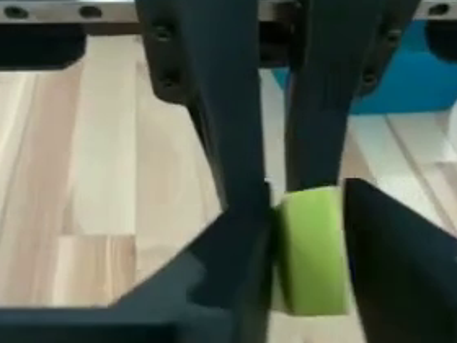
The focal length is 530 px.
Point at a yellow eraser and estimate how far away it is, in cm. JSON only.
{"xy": [314, 268], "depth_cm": 8.5}
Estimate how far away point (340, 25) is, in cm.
12.7
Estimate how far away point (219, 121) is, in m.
0.120
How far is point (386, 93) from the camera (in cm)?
46.0
